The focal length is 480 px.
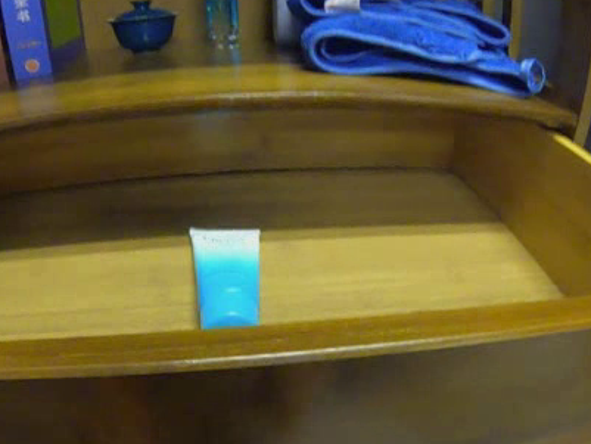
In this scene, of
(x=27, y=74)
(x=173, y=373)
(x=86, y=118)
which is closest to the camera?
(x=173, y=373)

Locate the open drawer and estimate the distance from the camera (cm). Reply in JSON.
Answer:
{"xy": [218, 393], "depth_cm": 10.3}

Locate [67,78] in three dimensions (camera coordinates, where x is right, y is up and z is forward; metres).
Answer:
(-0.179, 0.145, 0.353)

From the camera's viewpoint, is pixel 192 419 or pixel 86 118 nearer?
pixel 192 419

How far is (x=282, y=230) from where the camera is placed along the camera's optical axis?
349 mm

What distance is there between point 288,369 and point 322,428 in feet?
0.103

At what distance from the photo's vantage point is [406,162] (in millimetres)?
448

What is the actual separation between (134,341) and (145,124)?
0.320 m

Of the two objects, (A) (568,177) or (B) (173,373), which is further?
(A) (568,177)

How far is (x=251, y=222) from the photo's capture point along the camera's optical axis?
1.173 feet

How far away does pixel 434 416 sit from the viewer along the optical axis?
123mm

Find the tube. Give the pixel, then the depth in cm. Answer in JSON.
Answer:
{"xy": [226, 275], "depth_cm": 29.2}

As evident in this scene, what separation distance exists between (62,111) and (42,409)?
21.0cm

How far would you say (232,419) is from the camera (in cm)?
10.9

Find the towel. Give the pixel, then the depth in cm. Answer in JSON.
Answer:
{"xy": [417, 39], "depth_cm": 31.5}

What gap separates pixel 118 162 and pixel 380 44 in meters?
0.241

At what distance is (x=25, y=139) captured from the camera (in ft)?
1.195

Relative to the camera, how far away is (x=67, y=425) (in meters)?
0.101

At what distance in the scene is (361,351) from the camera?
103 mm

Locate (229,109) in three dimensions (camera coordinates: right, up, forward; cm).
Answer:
(-3.6, 7.5, 27.0)
